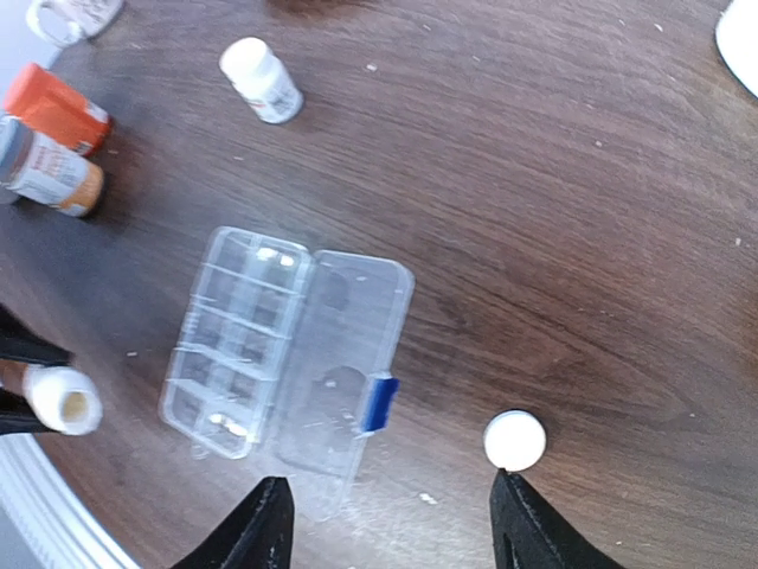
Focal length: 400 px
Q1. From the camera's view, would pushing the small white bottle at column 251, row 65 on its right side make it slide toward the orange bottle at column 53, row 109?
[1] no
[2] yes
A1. 2

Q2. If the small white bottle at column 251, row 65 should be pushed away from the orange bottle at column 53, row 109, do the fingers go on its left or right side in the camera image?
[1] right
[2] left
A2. 2

